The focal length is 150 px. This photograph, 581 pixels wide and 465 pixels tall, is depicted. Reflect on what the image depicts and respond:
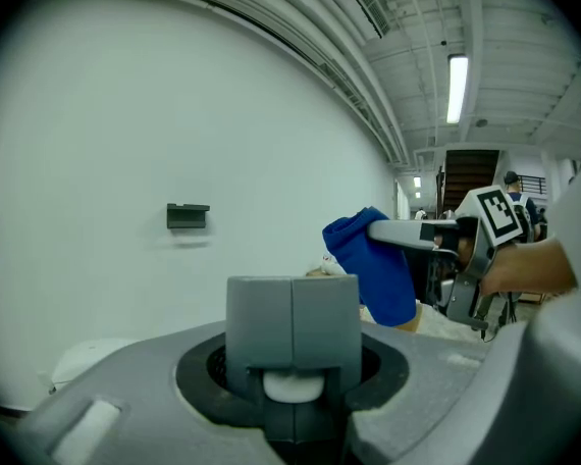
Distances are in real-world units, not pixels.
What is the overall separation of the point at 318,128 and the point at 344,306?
61.10 inches

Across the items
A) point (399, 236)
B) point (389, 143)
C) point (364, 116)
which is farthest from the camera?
point (389, 143)

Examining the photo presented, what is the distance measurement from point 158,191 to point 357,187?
77.20 inches

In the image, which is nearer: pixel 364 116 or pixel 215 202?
pixel 215 202

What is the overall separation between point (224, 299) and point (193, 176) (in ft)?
2.079

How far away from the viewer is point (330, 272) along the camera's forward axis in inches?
43.63

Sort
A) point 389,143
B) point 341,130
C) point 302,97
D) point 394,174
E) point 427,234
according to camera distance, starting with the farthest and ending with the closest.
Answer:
1. point 394,174
2. point 389,143
3. point 341,130
4. point 302,97
5. point 427,234

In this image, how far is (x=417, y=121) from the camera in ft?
6.086

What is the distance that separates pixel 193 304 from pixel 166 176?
1.964ft

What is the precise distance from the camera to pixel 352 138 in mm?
1739

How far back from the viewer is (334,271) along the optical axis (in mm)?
1082

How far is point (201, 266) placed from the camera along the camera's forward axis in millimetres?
668

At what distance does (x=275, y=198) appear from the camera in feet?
3.151

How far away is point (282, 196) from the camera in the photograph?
1.000m

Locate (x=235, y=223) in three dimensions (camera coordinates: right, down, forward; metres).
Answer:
(-0.287, -0.047, 0.786)

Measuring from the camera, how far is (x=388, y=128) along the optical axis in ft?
6.194

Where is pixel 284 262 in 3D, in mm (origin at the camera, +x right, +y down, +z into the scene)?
(-39, 206, 1039)

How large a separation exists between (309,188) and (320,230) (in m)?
0.378

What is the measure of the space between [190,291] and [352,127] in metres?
2.392

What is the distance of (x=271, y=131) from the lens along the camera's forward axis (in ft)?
2.963

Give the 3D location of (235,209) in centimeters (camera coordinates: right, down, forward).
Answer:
(-28.5, -12.1, 78.1)

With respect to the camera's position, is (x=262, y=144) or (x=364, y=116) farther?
(x=364, y=116)

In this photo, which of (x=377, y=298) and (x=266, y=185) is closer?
(x=377, y=298)
